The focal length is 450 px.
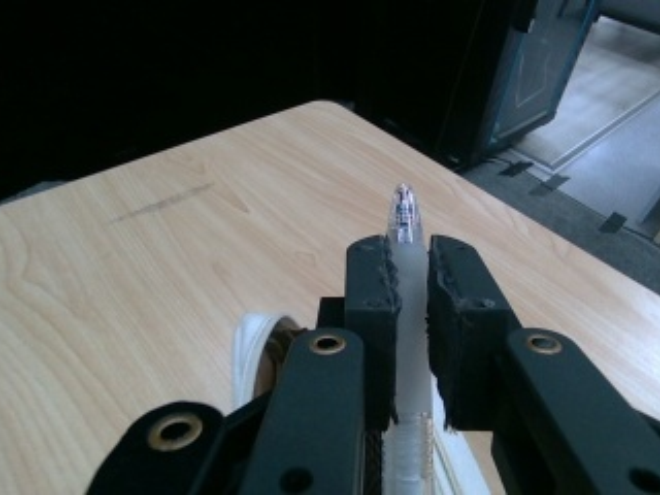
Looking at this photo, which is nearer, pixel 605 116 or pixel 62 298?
pixel 62 298

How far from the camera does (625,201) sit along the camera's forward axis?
1.514 m

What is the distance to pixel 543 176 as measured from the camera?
1.593 meters

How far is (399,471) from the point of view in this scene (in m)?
0.084

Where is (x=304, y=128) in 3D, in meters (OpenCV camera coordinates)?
(-0.027, -0.128, 0.489)

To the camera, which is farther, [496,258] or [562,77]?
[562,77]

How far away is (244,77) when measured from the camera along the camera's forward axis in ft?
3.480

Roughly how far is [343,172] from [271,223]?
3.94 inches

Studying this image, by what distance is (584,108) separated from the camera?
2006mm

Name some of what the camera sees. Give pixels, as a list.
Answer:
- frosted barrel (405, 310)

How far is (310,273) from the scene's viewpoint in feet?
1.115

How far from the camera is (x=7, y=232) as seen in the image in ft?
1.184

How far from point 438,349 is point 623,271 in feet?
4.734

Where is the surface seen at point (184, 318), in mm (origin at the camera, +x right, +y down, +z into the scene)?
(-96, 47, 307)

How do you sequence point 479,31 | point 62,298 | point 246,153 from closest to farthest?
point 62,298, point 246,153, point 479,31

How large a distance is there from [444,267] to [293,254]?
268 millimetres

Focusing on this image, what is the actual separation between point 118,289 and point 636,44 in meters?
3.443

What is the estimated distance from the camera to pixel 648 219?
4.691 feet
